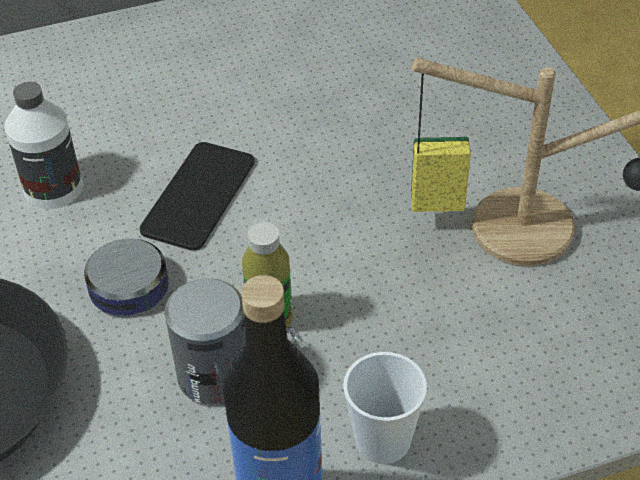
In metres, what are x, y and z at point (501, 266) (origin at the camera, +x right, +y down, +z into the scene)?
(0.195, 0.028, 1.222)

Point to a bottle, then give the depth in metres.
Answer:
(272,395), 0.861 metres

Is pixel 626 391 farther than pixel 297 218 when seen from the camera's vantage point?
No

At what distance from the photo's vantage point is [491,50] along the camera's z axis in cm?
147.2

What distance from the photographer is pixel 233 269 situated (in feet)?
4.03

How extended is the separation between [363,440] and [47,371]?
0.33 meters

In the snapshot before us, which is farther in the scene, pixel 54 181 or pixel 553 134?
pixel 553 134

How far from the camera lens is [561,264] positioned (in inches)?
48.12

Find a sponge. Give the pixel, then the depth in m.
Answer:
[440, 174], 1.189 m

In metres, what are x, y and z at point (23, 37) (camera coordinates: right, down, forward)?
(-0.393, -0.268, 1.511)

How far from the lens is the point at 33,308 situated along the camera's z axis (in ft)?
3.78

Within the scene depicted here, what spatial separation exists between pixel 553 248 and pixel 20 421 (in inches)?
22.67

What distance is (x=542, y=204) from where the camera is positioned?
1264 mm

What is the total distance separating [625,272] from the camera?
1.21 m

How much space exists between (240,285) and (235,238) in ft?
0.23

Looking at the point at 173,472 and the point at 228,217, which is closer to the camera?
the point at 173,472

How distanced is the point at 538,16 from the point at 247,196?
177.8 centimetres

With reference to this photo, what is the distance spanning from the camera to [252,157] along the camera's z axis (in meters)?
1.33

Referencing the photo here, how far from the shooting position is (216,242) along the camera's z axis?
1255 millimetres
